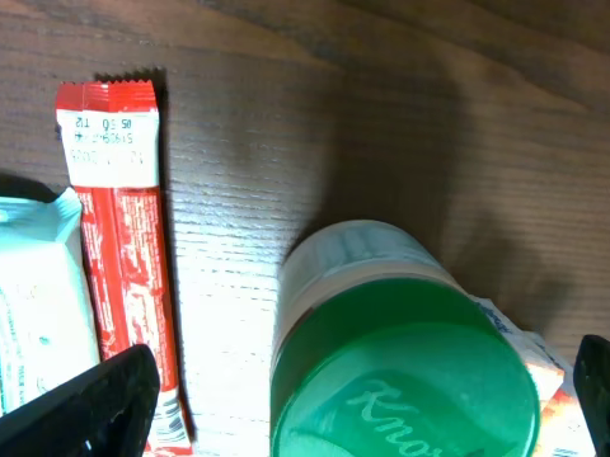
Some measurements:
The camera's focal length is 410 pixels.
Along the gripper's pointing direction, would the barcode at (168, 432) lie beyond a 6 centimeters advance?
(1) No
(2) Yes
1

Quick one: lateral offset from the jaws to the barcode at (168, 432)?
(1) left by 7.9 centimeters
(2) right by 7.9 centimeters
1

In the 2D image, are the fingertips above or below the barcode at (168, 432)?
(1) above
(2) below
1

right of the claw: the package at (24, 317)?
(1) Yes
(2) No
2

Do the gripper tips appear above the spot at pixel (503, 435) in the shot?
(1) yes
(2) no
1

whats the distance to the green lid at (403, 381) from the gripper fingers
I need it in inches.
0.5 inches

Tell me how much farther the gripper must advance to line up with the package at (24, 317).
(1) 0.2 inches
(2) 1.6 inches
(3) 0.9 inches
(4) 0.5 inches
2

